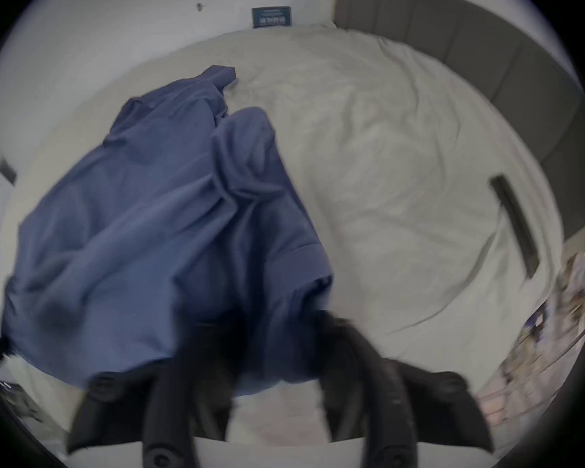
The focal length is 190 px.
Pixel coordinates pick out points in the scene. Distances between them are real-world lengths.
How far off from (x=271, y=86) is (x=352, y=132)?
13.2 cm

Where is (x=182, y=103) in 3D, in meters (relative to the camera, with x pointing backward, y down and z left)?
(-0.178, -0.167, 0.138)

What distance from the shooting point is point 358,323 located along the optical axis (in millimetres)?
115

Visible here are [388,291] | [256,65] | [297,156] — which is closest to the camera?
[388,291]

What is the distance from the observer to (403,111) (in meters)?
0.196

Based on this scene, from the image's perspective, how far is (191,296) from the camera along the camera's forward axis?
11.4cm

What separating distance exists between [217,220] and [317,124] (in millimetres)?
139

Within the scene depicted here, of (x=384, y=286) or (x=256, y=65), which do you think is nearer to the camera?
(x=384, y=286)

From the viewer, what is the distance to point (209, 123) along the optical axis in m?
0.170

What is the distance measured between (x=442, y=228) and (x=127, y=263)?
0.275 metres

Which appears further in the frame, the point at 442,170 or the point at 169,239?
the point at 442,170

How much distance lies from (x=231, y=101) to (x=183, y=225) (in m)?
0.173

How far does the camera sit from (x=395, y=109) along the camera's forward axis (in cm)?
19.6

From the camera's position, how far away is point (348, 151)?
166mm

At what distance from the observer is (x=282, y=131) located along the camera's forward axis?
17.2 cm

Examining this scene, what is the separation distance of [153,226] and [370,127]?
0.759ft

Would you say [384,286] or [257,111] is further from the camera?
[257,111]

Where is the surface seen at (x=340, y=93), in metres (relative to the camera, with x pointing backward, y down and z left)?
(-0.203, -0.183, -0.066)

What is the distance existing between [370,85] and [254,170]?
0.236m

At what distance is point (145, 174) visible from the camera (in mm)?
152

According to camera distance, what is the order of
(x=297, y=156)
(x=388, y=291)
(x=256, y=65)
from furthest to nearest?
1. (x=256, y=65)
2. (x=297, y=156)
3. (x=388, y=291)

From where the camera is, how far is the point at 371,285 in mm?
124

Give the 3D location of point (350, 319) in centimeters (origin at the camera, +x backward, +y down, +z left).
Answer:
(-11.6, 5.7, -3.9)
